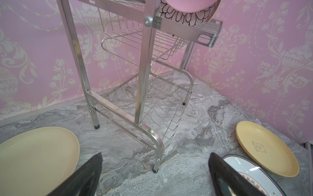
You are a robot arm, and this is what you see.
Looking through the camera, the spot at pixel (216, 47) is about 67.7 cm away.
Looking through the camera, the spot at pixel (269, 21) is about 48.9 cm away.
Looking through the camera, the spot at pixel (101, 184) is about 26.8 cm away.
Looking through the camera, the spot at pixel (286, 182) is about 35.4 cm away.
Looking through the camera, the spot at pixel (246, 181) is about 6.5 cm away.
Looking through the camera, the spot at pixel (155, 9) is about 11.5 cm away.
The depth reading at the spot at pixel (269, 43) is 50.9 cm.
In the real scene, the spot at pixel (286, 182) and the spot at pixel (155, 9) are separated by 59.5 cm, point to point.
